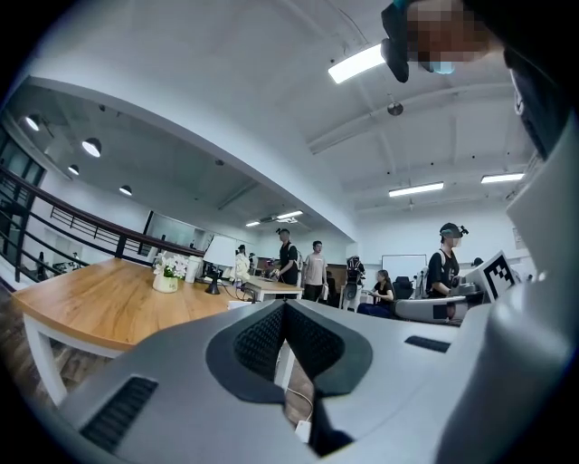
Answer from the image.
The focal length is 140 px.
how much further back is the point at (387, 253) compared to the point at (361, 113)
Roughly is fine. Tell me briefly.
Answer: Around 5 feet deeper.
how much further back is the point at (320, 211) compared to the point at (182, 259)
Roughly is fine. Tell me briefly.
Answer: Around 7 feet deeper.
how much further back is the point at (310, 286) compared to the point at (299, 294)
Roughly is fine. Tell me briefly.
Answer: Around 2 feet deeper.
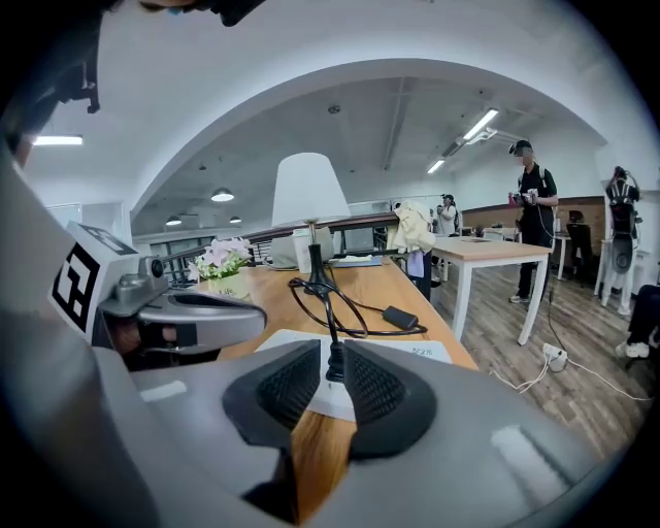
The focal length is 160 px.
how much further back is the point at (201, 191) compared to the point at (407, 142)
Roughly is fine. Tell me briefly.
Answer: Around 2 feet deeper.
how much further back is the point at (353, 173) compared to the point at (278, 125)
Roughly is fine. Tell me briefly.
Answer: Around 8 feet deeper.
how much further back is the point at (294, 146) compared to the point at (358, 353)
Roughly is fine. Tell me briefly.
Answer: Around 11 feet deeper.
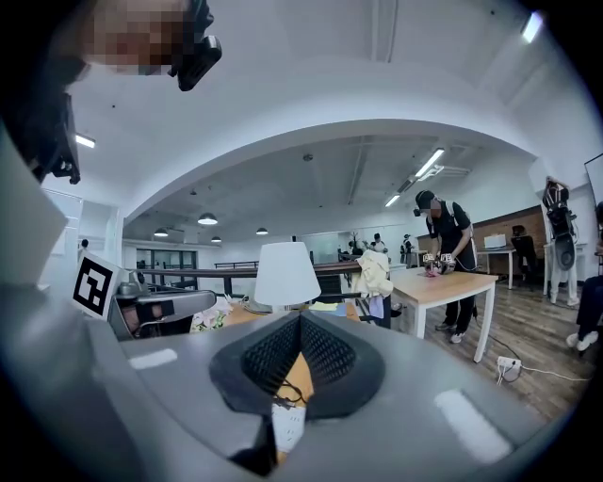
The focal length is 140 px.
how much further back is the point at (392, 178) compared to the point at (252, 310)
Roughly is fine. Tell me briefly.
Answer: Around 11 feet deeper.
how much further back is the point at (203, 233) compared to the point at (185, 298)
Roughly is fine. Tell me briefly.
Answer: Around 18 feet deeper.
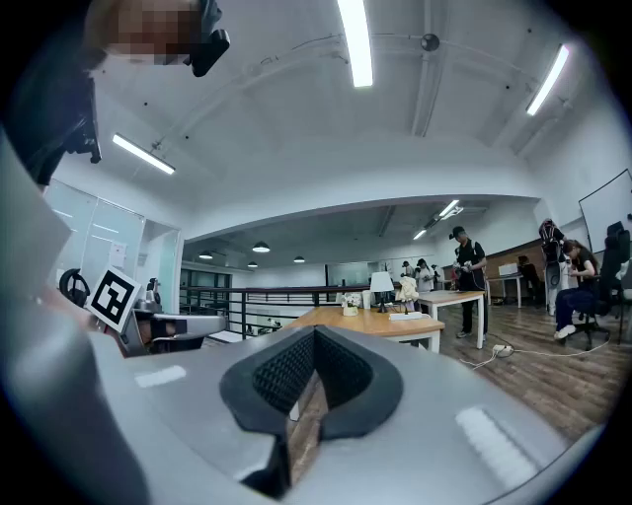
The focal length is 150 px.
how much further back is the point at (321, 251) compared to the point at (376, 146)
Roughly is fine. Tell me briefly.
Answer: Around 15 feet deeper.
